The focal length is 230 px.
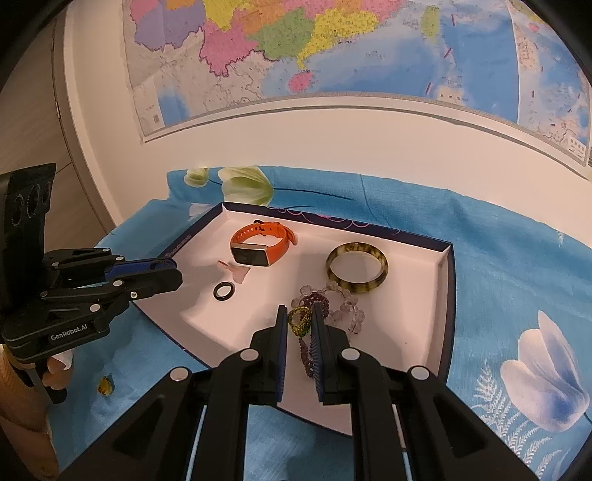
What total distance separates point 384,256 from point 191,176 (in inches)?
16.35

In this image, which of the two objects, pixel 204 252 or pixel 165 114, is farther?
pixel 165 114

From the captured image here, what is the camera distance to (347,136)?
260 millimetres

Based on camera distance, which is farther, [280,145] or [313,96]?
[280,145]

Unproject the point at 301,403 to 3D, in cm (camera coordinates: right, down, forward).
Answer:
(0.3, 10.3, 13.4)

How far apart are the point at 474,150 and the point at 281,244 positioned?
0.840ft

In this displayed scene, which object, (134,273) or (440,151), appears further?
(440,151)

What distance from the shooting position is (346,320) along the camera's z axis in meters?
0.18

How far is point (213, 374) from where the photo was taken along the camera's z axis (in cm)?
6.6

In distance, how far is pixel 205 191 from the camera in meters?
0.42

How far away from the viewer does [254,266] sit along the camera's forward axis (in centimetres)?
24.0

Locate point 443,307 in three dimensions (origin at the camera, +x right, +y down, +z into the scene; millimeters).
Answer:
(122, 43, 158)

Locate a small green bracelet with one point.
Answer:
(299, 320)

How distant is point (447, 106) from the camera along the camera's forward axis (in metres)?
0.17

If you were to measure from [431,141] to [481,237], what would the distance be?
133mm

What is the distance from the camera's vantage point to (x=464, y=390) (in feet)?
0.37

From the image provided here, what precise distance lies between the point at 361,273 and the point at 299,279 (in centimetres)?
6.0

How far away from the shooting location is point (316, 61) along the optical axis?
20.3 centimetres

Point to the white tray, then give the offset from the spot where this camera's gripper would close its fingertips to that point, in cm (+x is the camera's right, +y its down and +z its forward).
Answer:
(442, 292), offset (12.9, -0.4, 4.4)
